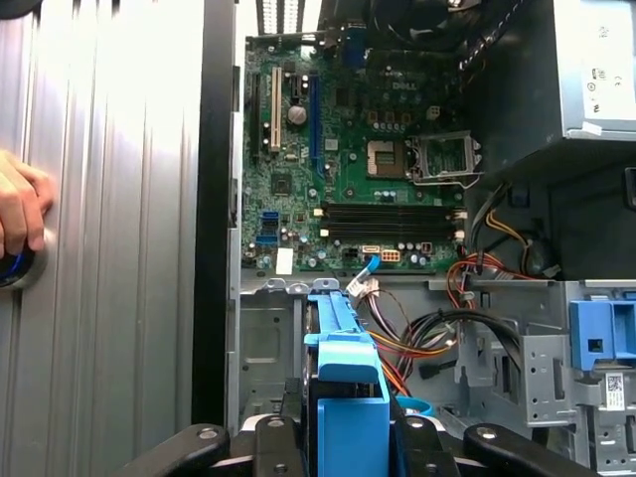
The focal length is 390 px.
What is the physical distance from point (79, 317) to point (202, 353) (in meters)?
0.236

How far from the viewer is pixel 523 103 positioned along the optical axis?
0.334 m

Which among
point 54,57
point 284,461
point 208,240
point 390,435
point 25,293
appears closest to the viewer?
point 284,461

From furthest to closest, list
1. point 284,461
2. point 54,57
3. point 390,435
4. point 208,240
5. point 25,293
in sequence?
point 54,57 → point 25,293 → point 208,240 → point 390,435 → point 284,461

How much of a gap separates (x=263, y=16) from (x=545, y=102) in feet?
0.882

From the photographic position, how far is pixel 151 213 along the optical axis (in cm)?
41.1

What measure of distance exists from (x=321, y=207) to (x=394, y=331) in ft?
0.467

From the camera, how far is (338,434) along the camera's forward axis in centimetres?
11.4

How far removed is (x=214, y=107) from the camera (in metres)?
0.246

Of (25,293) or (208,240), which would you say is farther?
(25,293)

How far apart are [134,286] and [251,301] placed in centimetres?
12.1

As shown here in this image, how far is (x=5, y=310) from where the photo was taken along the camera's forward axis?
1.261ft

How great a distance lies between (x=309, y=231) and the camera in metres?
0.404

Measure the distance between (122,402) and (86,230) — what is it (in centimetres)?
17.9

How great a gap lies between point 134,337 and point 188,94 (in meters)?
0.264

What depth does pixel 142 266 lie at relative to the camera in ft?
1.328

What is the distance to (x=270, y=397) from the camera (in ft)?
1.306

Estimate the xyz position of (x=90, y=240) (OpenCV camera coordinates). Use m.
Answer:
(-0.234, -0.003, 0.401)

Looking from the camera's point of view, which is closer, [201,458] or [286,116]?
[201,458]

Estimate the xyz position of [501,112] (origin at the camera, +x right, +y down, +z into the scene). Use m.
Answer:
(0.173, -0.124, 0.368)

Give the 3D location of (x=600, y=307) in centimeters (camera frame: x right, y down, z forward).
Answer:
(19.1, 4.3, 26.2)

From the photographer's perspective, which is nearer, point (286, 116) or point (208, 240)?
point (208, 240)

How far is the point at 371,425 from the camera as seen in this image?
11.4cm
